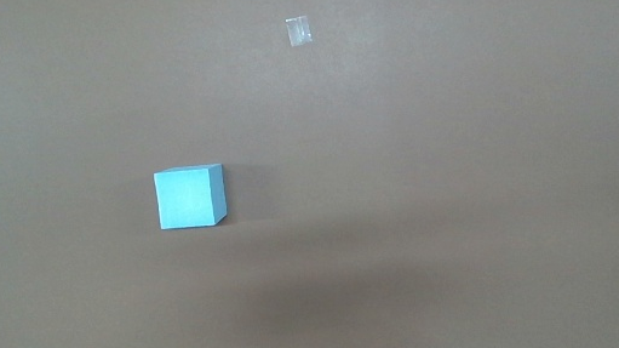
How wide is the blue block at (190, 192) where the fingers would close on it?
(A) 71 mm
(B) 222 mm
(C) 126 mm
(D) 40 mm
A
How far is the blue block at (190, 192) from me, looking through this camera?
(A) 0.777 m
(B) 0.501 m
B
